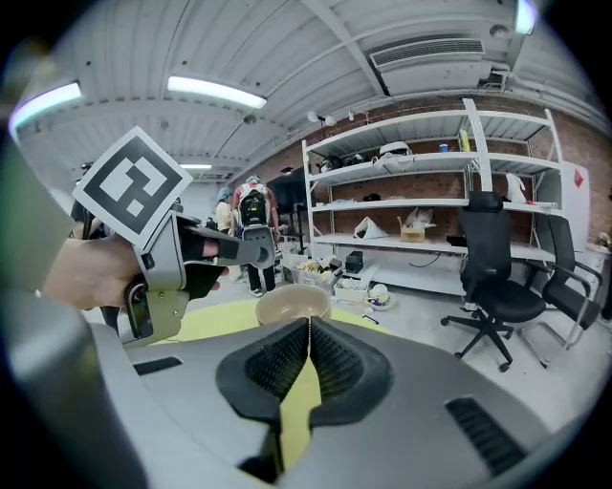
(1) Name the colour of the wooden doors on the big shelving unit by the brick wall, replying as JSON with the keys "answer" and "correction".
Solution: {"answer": null, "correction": "The shelving unit has no wooden doors; it is an open white rack."}
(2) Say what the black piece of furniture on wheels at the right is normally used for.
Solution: Sitting on
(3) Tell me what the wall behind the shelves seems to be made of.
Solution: Brick
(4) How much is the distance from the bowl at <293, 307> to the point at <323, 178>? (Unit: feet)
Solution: 6.2 feet.
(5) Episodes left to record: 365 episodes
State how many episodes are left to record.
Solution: 365 episodes
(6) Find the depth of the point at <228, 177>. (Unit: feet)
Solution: 15.5 feet.
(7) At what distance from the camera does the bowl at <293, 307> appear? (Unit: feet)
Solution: 0.8 feet.
